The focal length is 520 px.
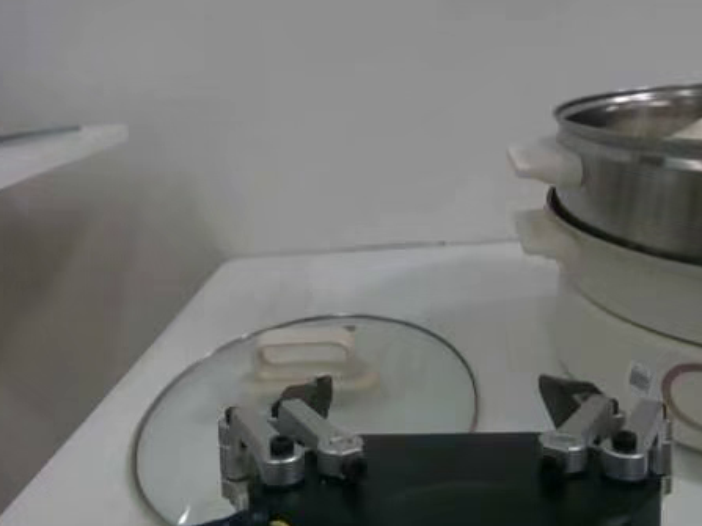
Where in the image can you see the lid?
(236, 398)

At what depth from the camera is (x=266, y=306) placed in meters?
0.635

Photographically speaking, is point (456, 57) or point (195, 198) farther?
point (195, 198)

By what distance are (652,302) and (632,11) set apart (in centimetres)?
44.8

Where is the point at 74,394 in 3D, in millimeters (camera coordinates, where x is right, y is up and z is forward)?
(-467, -225, 934)

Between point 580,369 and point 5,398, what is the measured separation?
0.960 meters

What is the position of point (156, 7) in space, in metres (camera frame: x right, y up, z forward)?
(-0.238, 0.316, 0.665)

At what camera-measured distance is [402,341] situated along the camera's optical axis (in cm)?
51.8

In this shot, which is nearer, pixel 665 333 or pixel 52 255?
pixel 665 333

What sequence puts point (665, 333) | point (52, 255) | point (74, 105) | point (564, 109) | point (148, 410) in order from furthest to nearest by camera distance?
point (52, 255)
point (74, 105)
point (148, 410)
point (564, 109)
point (665, 333)

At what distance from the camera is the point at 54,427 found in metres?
0.970

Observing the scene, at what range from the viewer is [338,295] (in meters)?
0.637

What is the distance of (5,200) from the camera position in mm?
799

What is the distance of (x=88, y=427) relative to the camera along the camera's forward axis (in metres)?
0.469

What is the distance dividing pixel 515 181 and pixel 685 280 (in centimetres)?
41.7

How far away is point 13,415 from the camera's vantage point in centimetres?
96.5

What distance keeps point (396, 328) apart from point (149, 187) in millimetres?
437

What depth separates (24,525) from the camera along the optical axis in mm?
380
